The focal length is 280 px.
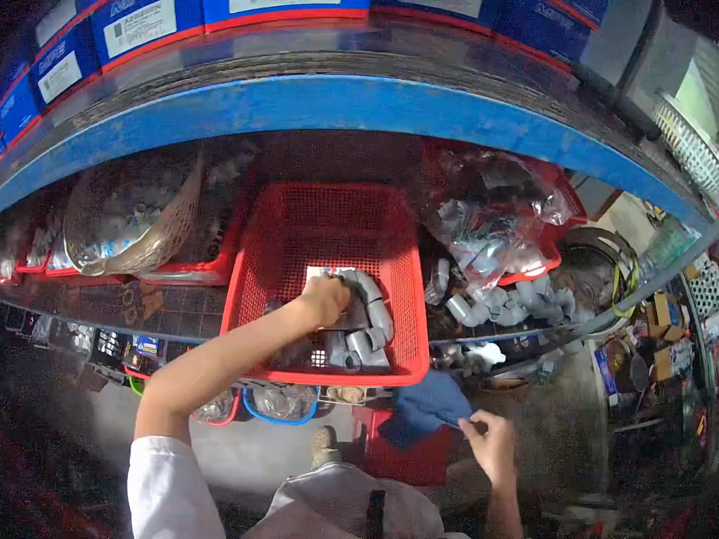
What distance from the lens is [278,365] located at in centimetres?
38.7

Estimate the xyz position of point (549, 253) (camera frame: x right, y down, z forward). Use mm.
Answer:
(412, -37, 497)

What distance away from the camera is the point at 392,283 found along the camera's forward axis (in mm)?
498

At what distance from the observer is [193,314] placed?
0.447 metres

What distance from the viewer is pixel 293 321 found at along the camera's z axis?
315 millimetres

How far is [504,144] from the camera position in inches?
5.06

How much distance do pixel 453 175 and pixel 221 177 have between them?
0.411 m

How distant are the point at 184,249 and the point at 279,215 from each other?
0.182m

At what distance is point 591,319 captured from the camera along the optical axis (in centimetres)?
51.3

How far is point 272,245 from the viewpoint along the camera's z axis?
48.4cm

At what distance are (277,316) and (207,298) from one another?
25.1 cm

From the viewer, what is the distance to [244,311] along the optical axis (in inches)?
15.23

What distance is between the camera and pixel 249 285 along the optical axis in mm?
413

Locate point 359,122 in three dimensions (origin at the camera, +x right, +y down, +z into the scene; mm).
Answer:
(0, -70, 119)

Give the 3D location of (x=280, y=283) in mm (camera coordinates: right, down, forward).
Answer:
(-143, 26, 487)
